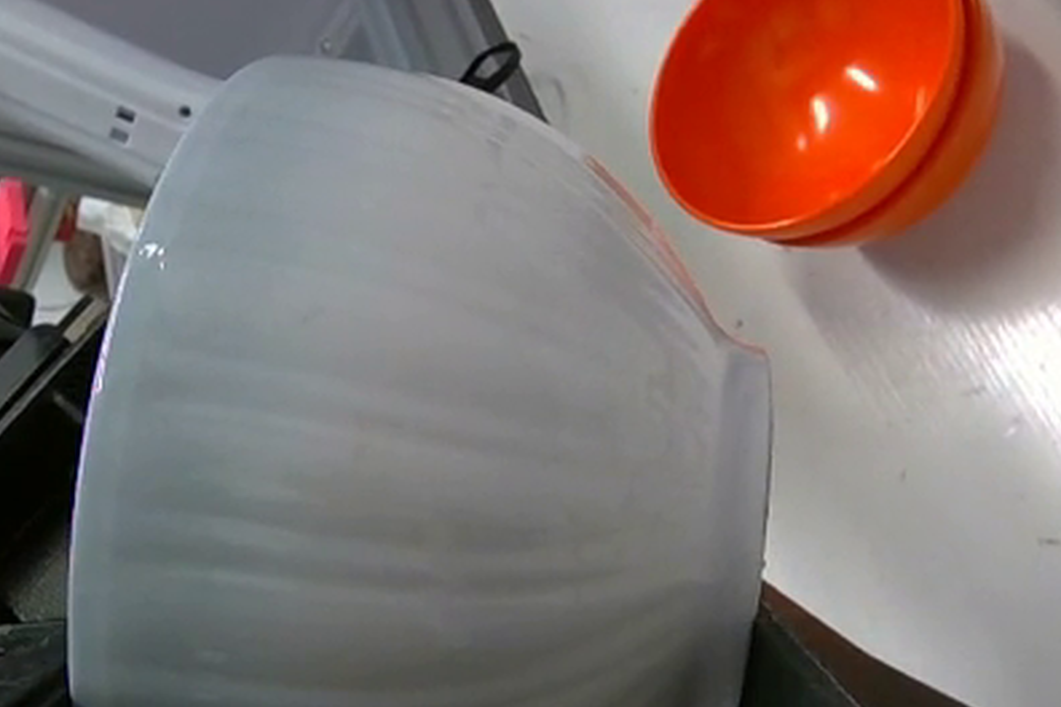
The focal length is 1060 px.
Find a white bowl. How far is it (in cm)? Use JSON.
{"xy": [427, 469], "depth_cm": 9.4}
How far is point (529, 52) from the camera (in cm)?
60.4
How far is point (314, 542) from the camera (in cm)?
9.2
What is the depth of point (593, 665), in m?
0.105
